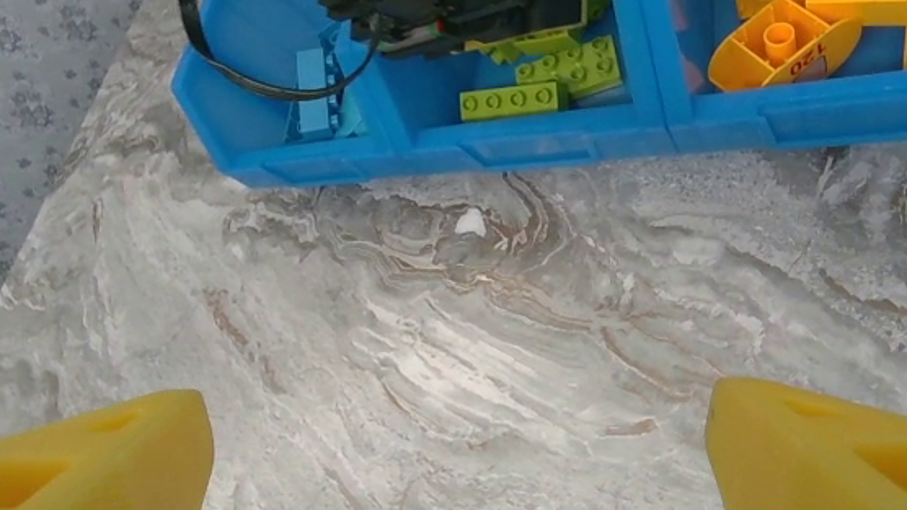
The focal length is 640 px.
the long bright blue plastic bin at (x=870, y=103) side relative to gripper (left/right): right
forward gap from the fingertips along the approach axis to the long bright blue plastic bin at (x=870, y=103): 0.173 m
